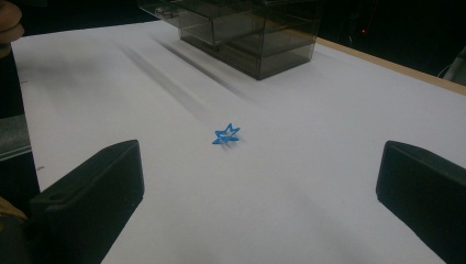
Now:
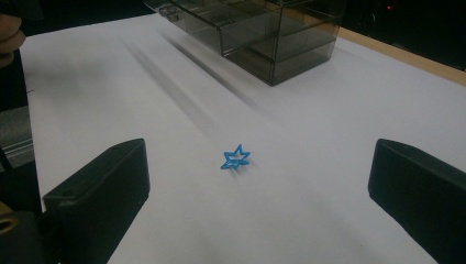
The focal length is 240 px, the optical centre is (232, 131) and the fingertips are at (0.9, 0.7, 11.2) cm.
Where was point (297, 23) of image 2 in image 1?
[280, 23]
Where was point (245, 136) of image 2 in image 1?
[235, 119]
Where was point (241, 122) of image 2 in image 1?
[230, 108]
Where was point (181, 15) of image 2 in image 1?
[175, 13]
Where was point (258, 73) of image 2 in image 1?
[246, 69]
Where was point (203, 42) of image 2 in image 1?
[194, 39]
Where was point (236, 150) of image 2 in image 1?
[226, 128]
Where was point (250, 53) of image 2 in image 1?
[237, 53]
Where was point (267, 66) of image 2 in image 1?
[254, 64]
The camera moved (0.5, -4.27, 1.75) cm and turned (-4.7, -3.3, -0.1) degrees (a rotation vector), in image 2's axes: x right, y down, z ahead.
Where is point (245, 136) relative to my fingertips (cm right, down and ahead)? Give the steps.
Same point in image 1: (235, 119)
Lens distortion: small
With the camera's turn undone = (235, 119) rotated by (4.7, 3.3, 0.1) degrees = (249, 99)
Disparity in y = 99 - 136 = -37 px
Pixels from centre = 99 - 131 = -32 px
Depth = (focal length * move down - pixels from centre * move ahead) / disparity = (240 * (-4.27) - (-32) * 1.75) / (-37) = (-1024.8 - (-56)) / (-37) = -968.8 / (-37) = 26.2 cm
Right of the camera = (x - centre x) * depth / focal length = (245 - 232) * 26.2 / 240 = 1.4 cm
Down from the camera = (y - centre y) * depth / focal length = (136 - 131) * 26.2 / 240 = 0.5 cm
From the fingertips = (right, down, depth) - fingertips = (1.4, 0.5, 26.2) - (0.9, 0.7, 11.2) = (0.5, -0.2, 15.0) cm
Between the fingers? no
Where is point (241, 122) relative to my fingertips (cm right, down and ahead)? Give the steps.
Same point in image 1: (230, 108)
Lens distortion: small
With the camera's turn undone = (230, 108) rotated by (4.7, 3.3, 0.1) degrees = (244, 88)
Disparity in y = 88 - 122 = -34 px
Pixels from centre = 88 - 131 = -43 px
Depth = (focal length * move down - pixels from centre * move ahead) / disparity = (240 * (-4.27) - (-43) * 1.75) / (-34) = (-1024.8 - (-75.25)) / (-34) = -949.55 / (-34) = 27.9 cm
Right of the camera = (x - centre x) * depth / focal length = (241 - 232) * 27.9 / 240 = 1.0 cm
Down from the camera = (y - centre y) * depth / focal length = (122 - 131) * 27.9 / 240 = -1.0 cm
From the fingertips = (right, down, depth) - fingertips = (1.0, -1.0, 27.9) - (0.9, 0.7, 11.2) = (0.1, -1.7, 16.7) cm
Between the fingers? no
